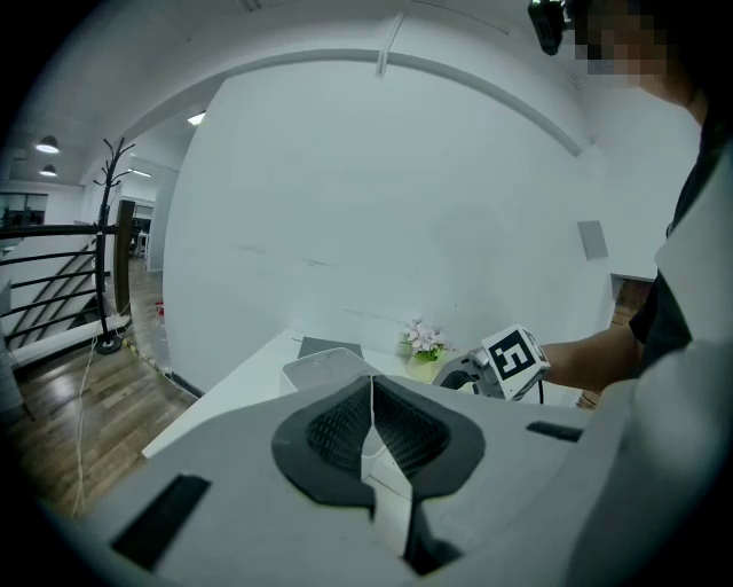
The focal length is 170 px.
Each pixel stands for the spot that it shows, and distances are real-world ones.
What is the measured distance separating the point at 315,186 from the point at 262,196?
0.238 m

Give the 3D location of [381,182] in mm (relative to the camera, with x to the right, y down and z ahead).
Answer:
(50, -412, 588)

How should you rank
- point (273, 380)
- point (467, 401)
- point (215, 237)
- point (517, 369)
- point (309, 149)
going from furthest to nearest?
1. point (215, 237)
2. point (309, 149)
3. point (273, 380)
4. point (517, 369)
5. point (467, 401)

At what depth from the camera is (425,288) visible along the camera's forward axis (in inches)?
25.36

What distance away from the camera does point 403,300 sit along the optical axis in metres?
0.654

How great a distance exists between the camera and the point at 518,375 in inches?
6.64

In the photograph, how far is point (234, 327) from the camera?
0.701 meters

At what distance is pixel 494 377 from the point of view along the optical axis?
0.680 feet

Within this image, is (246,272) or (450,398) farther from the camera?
(246,272)

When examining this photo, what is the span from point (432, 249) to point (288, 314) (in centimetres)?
63.2

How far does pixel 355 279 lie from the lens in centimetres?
64.7

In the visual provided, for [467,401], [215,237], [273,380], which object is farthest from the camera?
[215,237]

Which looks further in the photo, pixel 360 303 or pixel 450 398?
pixel 360 303

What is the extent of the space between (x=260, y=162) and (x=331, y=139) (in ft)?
1.080

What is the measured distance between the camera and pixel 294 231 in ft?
2.055

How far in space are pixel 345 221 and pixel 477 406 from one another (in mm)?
652

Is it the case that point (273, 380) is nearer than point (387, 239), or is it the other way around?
point (273, 380)

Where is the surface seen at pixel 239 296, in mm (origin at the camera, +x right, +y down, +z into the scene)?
(-580, 20, 676)

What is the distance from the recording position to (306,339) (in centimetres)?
60.8

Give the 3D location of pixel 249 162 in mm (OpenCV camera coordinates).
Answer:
(-542, -590, 582)

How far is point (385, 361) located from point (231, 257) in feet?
2.611

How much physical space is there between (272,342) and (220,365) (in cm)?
55.6

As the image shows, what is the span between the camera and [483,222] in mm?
596
